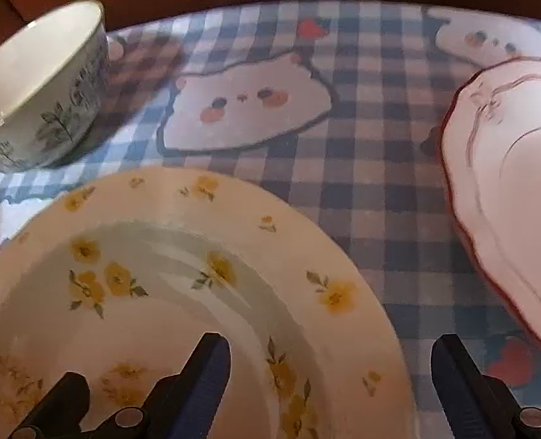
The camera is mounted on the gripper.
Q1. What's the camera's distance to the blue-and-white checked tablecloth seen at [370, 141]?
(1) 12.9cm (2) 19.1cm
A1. 2

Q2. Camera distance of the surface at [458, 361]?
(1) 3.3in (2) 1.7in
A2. 1

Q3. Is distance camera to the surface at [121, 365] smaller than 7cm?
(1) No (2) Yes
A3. 1

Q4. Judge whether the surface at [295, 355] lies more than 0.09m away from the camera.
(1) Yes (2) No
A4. 1

